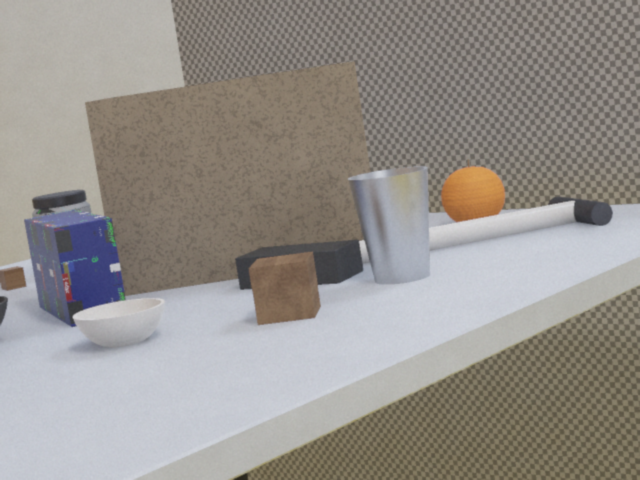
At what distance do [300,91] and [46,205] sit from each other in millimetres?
432

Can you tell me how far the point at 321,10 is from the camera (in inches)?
78.01

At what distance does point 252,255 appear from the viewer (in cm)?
138.2

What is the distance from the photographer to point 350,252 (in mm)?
1363

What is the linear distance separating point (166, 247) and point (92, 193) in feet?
11.47

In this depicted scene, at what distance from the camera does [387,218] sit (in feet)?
4.16

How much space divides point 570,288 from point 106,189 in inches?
21.79

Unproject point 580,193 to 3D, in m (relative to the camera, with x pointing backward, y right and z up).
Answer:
(-1.751, 0.349, 0.062)

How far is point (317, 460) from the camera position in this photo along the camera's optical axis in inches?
85.83

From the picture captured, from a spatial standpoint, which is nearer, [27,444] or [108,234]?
[27,444]

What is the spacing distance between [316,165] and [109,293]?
11.04 inches

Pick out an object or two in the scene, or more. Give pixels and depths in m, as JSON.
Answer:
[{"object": "cube", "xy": [285, 288], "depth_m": 1.172}, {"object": "block", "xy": [12, 278], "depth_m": 1.650}]

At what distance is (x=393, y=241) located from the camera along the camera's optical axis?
127.2cm

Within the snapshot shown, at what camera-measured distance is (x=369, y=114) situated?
1.96 meters

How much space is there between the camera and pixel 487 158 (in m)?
1.84

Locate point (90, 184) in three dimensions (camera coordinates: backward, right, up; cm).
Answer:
(-487.7, -85.8, 20.7)

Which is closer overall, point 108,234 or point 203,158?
point 108,234

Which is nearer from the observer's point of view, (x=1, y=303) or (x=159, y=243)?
(x=1, y=303)
